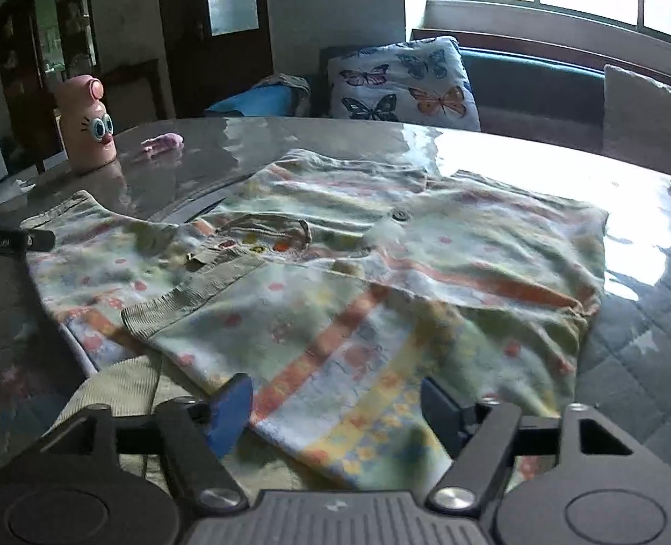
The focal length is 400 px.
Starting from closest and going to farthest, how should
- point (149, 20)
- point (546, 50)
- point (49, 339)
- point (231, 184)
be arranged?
point (49, 339)
point (231, 184)
point (546, 50)
point (149, 20)

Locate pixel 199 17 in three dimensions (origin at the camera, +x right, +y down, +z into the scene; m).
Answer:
(-0.981, -1.859, 2.354)

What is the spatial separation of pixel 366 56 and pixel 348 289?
165.5 cm

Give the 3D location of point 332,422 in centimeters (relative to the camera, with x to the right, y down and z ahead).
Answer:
(-0.1, 5.8, 14.8)

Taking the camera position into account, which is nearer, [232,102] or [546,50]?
[232,102]

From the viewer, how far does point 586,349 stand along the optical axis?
0.605 ft

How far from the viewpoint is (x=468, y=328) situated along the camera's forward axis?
0.182 meters

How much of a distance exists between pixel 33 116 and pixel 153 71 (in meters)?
2.075

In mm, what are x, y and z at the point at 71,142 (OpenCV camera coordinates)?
(-395, -199, 481)

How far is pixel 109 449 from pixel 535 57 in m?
2.060

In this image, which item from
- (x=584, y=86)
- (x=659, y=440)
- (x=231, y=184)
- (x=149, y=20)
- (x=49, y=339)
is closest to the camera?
(x=659, y=440)

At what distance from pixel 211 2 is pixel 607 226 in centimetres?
297.9

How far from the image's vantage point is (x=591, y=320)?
0.663 feet

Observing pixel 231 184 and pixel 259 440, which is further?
pixel 231 184

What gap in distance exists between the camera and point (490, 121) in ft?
5.199

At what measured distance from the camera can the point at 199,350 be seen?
18.0 centimetres

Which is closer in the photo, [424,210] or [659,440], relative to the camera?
[659,440]

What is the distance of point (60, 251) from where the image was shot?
11.71 inches

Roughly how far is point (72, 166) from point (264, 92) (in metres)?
1.212

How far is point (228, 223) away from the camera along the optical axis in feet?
1.010

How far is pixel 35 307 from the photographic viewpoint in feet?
0.796

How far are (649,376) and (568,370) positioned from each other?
0.220 feet

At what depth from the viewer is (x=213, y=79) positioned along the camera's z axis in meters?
2.516
